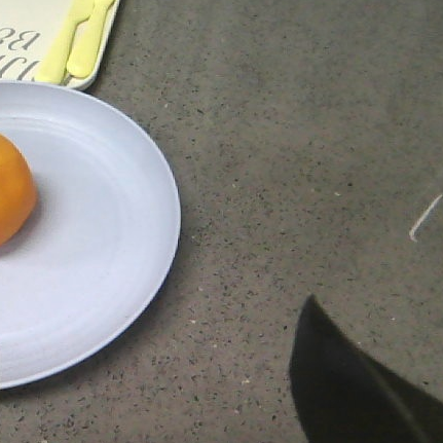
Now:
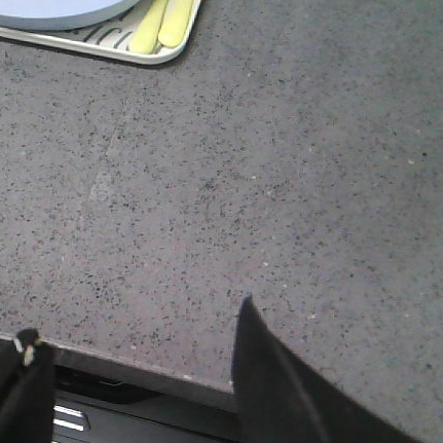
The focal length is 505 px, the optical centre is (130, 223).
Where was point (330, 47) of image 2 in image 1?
[248, 73]
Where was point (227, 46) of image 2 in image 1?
[142, 75]
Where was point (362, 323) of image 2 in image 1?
hidden
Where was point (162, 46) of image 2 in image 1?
[72, 77]
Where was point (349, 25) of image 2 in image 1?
[266, 49]
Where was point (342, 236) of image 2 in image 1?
[273, 283]
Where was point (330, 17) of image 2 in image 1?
[246, 41]
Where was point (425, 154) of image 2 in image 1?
[350, 184]
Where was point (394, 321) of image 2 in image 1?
hidden
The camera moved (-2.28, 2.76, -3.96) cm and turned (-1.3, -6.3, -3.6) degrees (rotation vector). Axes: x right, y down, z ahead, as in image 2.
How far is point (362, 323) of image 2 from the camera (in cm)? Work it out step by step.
Match in image 1: hidden, so can't triangulate
Depth ≈ 31.4 cm
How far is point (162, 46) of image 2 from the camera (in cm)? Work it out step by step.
Match in image 1: (72, 77)
Lens distortion: small
Without the rotation = (72, 77) rotated by (1.3, 6.3, 3.6) degrees = (137, 64)
Shift in x = 137 − 162 = -25 px
Pixels from centre = 137 − 130 = 7 px
Depth = (focal length × move right − pixels from centre × move ahead) ÷ shift = (505 × (-2.28) − 7 × (-3.96)) ÷ (-25) = (-1151.4 − (-27.72)) ÷ (-25) = -1123.68 ÷ (-25) = 44.9 cm
